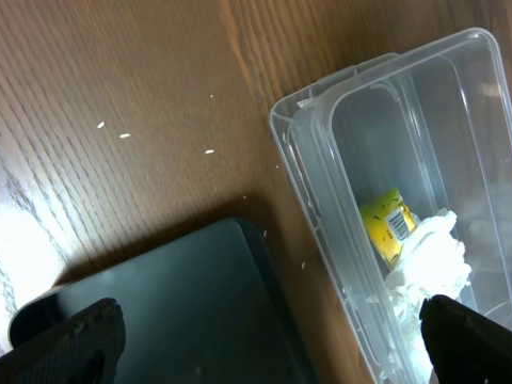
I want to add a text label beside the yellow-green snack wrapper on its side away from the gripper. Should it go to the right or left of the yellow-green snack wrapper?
right
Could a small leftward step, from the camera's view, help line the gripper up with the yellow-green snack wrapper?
no
